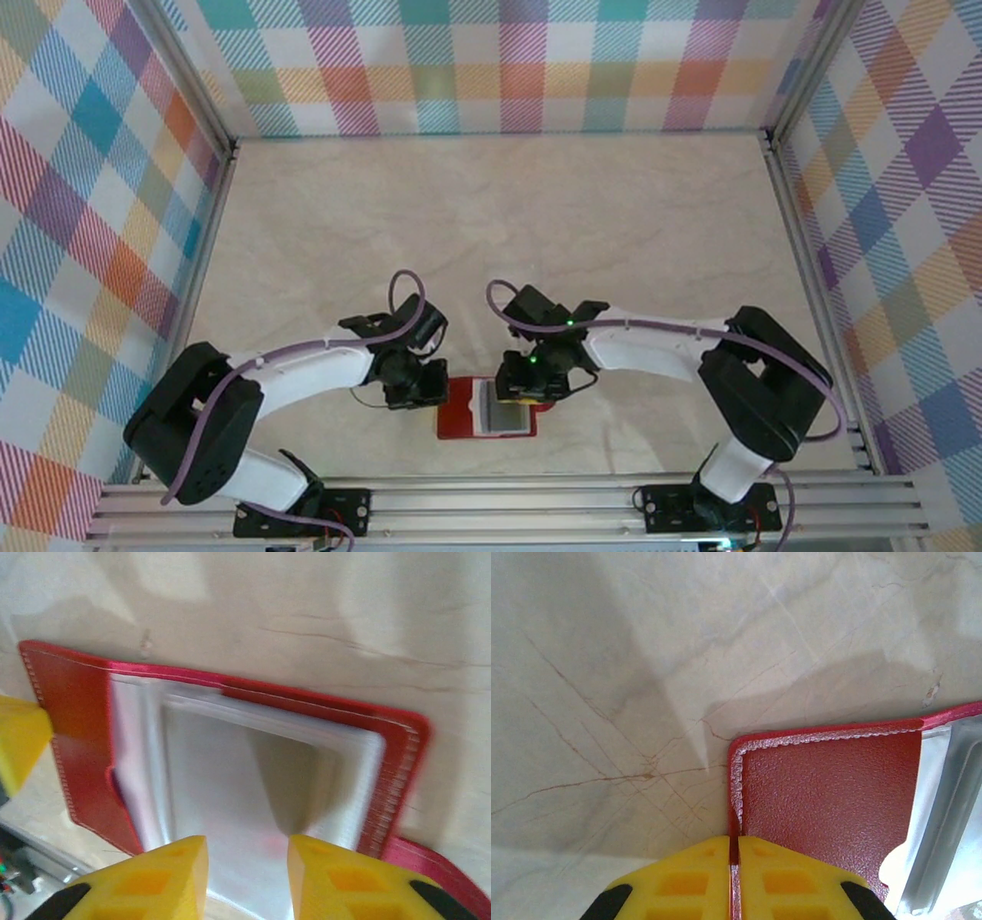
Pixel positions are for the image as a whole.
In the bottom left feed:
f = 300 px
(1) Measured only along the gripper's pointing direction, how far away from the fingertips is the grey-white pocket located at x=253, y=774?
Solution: Approximately 10 millimeters.
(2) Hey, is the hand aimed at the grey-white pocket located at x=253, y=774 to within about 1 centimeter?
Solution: No.
